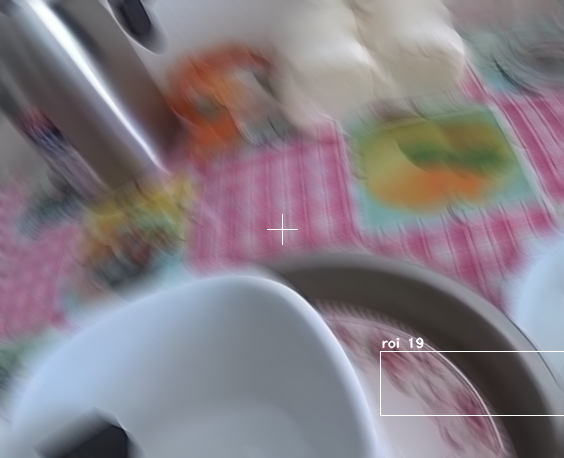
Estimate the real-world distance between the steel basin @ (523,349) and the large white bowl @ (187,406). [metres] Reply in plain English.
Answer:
The steel basin @ (523,349) and the large white bowl @ (187,406) are 0.126 m apart.
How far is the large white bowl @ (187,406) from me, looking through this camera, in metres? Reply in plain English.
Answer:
From the viewpoint of this photo, the large white bowl @ (187,406) is 0.152 m away.
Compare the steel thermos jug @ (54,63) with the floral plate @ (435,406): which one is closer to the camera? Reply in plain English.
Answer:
Of the steel thermos jug @ (54,63) and the floral plate @ (435,406), the camera is closer to the floral plate.
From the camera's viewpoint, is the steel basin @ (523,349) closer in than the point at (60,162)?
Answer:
yes
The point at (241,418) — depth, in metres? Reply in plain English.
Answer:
From where the picture was taken, the point at (241,418) is about 0.145 m away.
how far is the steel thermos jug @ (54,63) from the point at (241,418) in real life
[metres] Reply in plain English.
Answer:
Measured point to point, the point at (241,418) and the steel thermos jug @ (54,63) are 0.325 m apart.
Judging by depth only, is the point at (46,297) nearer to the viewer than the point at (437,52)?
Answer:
no
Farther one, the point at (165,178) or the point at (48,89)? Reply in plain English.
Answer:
Of the point at (165,178) and the point at (48,89), the one farther from the camera is the point at (165,178).
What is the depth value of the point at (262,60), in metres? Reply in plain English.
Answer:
The distance from the camera to the point at (262,60) comes out to 0.446 m.
